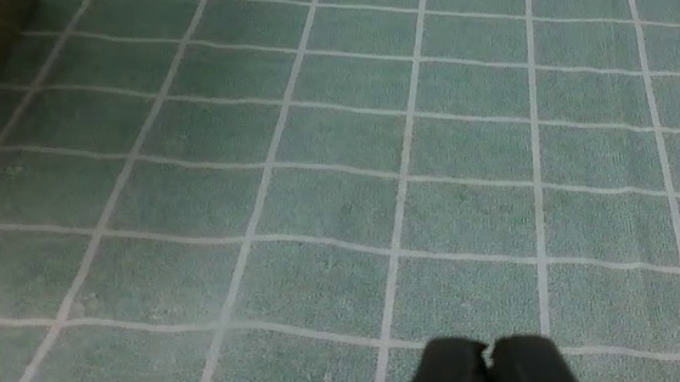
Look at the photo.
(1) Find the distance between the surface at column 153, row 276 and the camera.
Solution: 35.6 cm, roughly.
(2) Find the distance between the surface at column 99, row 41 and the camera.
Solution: 46.6 cm, roughly.
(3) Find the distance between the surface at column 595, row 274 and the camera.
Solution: 35.3 cm, roughly.
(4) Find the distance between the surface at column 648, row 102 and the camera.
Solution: 43.1 cm, roughly.
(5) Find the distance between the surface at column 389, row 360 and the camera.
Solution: 32.7 cm, roughly.
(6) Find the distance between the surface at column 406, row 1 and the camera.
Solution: 49.3 cm, roughly.
